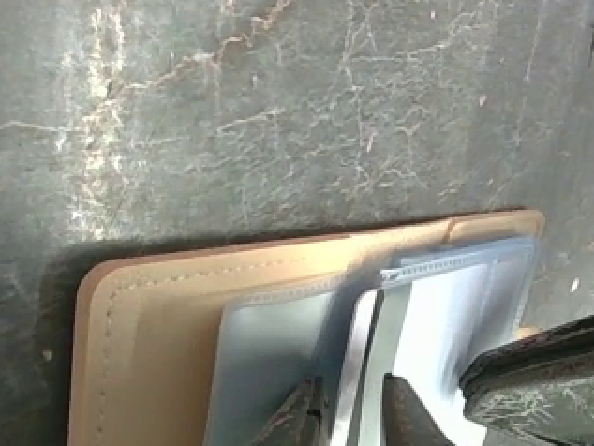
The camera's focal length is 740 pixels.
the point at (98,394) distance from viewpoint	10.5 centimetres
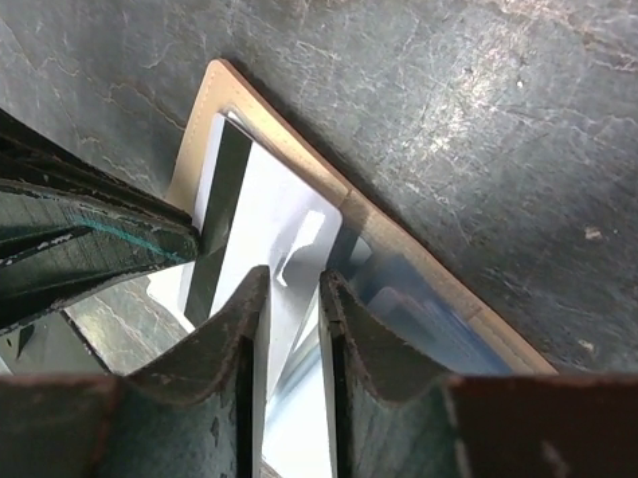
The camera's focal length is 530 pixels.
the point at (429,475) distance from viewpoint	3.9 centimetres
